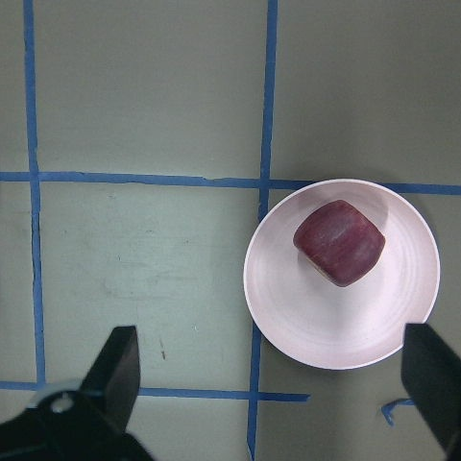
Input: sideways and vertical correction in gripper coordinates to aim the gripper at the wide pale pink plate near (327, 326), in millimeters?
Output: right: 79 mm, down: 133 mm
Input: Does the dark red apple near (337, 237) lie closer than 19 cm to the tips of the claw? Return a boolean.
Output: false
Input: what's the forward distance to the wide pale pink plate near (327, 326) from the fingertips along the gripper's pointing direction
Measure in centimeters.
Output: 31.0 cm
